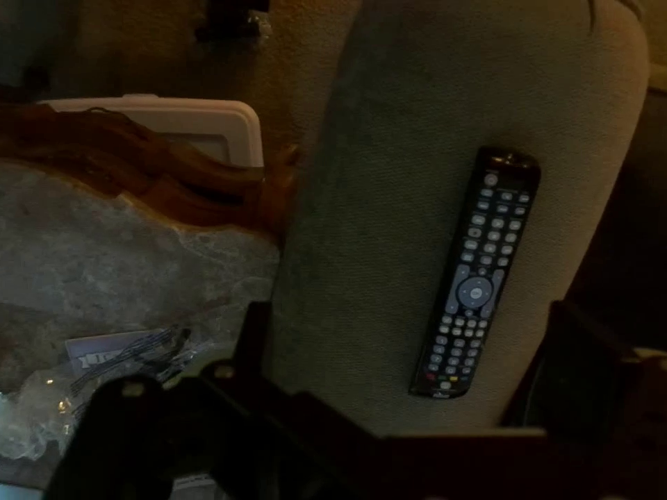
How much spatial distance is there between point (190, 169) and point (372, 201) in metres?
0.341

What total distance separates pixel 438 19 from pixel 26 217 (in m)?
0.440

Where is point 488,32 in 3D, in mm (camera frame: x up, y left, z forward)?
(156, -111, 369)

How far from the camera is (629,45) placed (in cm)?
39.2

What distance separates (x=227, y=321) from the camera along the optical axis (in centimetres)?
57.7

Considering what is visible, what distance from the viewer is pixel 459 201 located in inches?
15.41

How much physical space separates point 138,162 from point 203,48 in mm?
436

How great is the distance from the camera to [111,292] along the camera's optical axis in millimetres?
558

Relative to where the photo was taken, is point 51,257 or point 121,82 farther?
point 121,82

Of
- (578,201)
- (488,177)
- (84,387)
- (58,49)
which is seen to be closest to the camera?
(488,177)

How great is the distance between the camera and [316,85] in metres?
1.016

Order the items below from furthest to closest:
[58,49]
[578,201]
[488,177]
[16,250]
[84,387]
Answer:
1. [58,49]
2. [84,387]
3. [16,250]
4. [578,201]
5. [488,177]

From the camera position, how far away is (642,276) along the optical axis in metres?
0.605

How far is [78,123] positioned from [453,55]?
1.577 ft

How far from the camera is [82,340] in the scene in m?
0.574

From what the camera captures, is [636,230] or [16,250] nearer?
[16,250]

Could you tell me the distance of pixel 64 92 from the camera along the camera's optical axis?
1.002 metres

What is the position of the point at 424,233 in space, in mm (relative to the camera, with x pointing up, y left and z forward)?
(13, -71, 404)

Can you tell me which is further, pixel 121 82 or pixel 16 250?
pixel 121 82

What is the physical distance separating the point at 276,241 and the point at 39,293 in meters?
0.270

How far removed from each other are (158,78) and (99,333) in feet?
1.991

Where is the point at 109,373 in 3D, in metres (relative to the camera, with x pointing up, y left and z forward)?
(-0.144, 0.260, 0.581)

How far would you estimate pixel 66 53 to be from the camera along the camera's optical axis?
979mm
